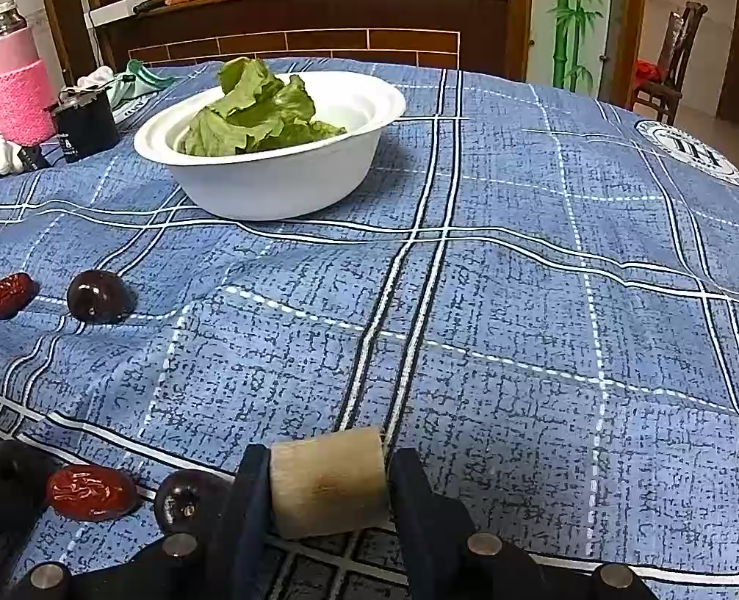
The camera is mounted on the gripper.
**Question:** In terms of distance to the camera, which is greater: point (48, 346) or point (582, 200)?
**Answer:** point (582, 200)

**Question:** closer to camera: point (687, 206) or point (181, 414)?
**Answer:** point (181, 414)

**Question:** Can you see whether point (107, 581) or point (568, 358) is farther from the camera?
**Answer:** point (568, 358)

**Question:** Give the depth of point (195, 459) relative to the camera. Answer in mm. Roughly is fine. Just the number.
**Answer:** 134

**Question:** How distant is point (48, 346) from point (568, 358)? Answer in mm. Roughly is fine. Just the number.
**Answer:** 222

